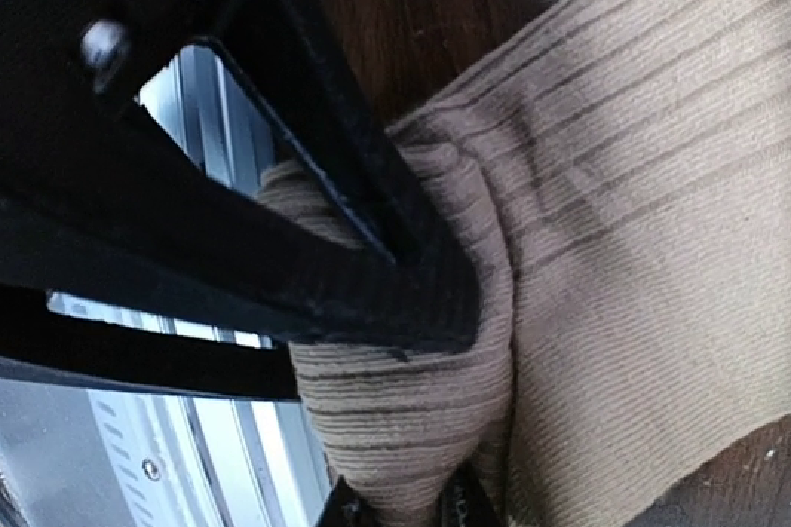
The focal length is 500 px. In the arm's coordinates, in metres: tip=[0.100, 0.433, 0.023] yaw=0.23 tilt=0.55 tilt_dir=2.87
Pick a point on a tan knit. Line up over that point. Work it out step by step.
Tan knit: pixel (647, 171)
Spot straight below the gripper: (436, 452)
Error right in the picture ≈ 0.038 m
Error up in the picture ≈ 0.062 m
Picture right, in the arm's axes = (cos(yaw), sin(yaw)) = (cos(0.23), sin(0.23)) = (0.974, 0.228)
Picture up, in the arm's axes = (-sin(yaw), cos(yaw)) = (-0.228, 0.974)
Move = error right · picture right + error up · picture up = 0.038 · (0.974, 0.228) + 0.062 · (-0.228, 0.974) = (0.023, 0.069) m
Target = tip + move = (0.100, 0.433) + (0.023, 0.069) = (0.123, 0.502) m
Distance to move = √(0.023² + 0.069²) = 0.073 m
Lined up already (within 0.02 m)? 0.073 ≥ 0.02, so no
